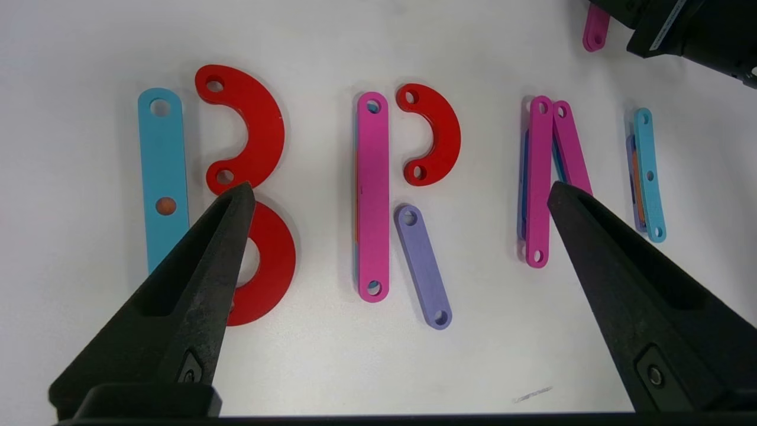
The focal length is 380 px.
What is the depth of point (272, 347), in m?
0.22
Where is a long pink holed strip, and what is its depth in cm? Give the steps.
Pixel: (374, 216)
Edges: (373, 92), (373, 302)
Apparent span = 302 - 92 = 210 px
Real span ~ 13.0 cm
Distance from the camera = focal length * real span / apparent span = 380 * 13.0 / 210 = 23.5 cm
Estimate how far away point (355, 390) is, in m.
0.24
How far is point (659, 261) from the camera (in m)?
0.09
